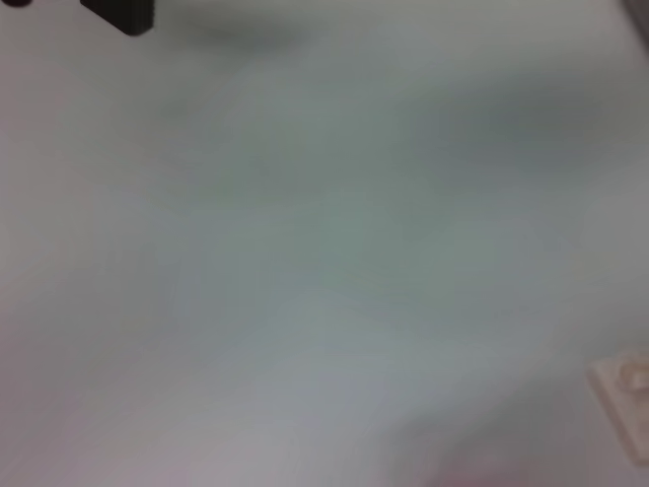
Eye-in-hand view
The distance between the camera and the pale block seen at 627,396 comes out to 7.7in.
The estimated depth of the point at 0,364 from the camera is 8.7in.
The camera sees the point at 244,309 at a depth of 8.7in.
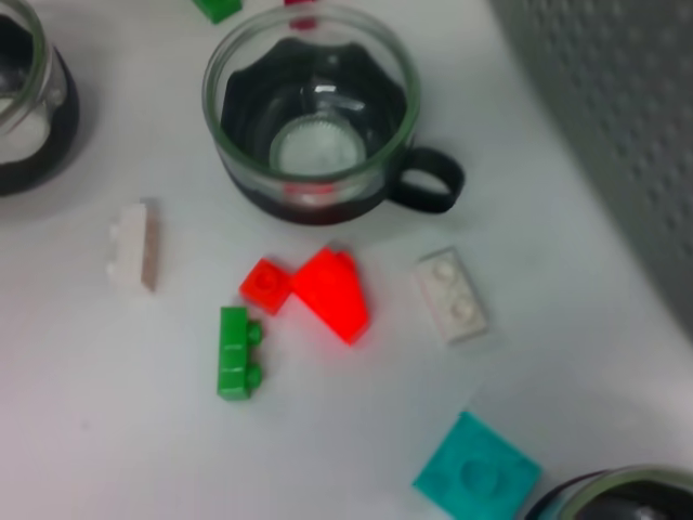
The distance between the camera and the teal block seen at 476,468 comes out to 8.9in.
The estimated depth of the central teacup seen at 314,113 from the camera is 11.1in.
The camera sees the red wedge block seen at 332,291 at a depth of 9.7in.
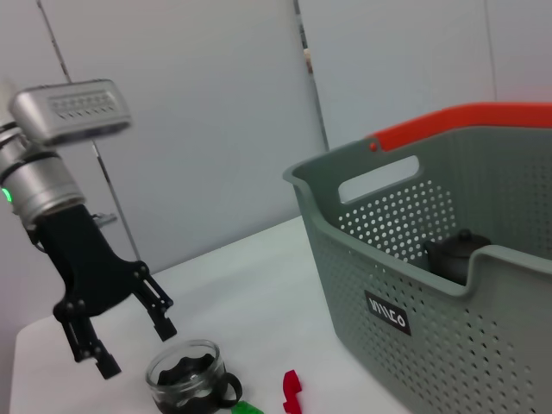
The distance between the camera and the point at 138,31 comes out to 31.7in.
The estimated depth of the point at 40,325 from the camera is 31.8in.
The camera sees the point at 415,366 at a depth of 16.0in.
